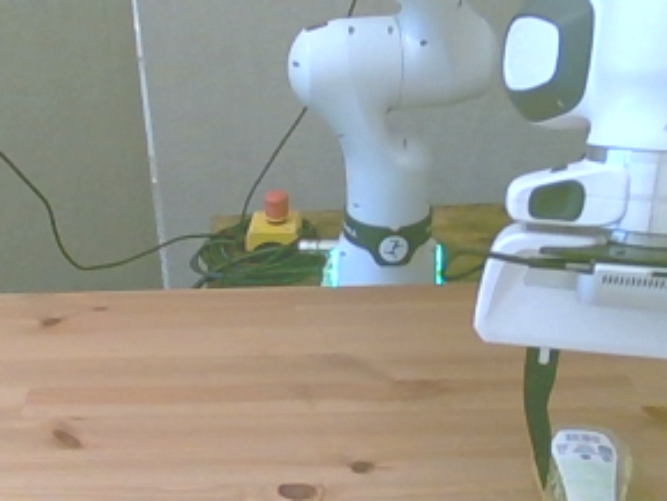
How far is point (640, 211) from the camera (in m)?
0.507
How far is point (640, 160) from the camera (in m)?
0.501
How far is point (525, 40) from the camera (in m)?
0.571
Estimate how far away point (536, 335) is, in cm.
56.6
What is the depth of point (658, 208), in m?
0.502
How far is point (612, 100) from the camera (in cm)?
51.2
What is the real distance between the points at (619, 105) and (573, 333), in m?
0.137
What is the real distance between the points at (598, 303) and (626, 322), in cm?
2.0
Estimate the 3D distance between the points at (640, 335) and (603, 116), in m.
0.133
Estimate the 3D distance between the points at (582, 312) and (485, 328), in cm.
5.8
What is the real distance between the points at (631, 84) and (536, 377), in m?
0.185
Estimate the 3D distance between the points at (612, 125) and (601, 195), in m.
0.039
